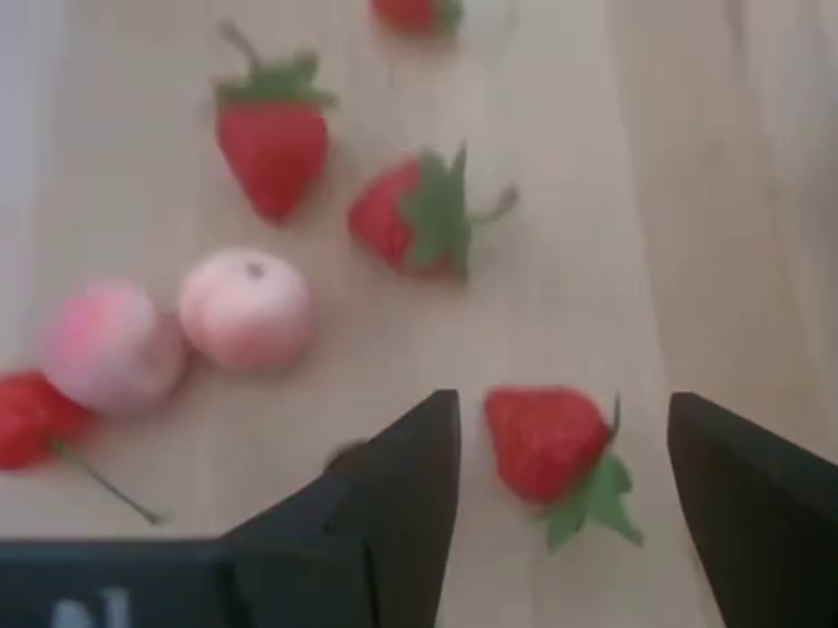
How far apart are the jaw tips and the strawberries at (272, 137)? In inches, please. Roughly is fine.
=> Roughly 5 inches
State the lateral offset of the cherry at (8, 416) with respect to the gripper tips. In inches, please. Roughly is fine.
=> 5 inches to the left
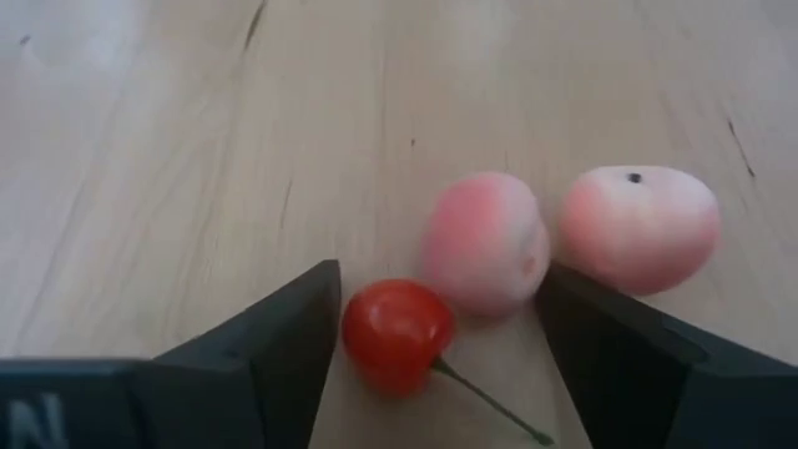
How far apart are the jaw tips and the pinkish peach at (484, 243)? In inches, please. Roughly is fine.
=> Roughly 1 inch
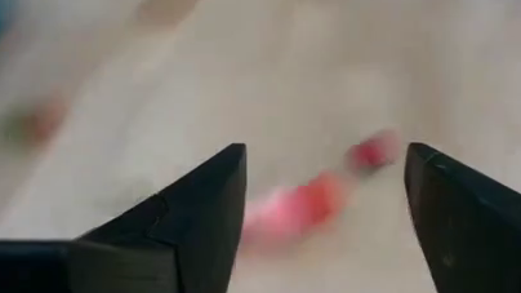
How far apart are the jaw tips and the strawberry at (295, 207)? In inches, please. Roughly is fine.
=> Roughly 5 inches
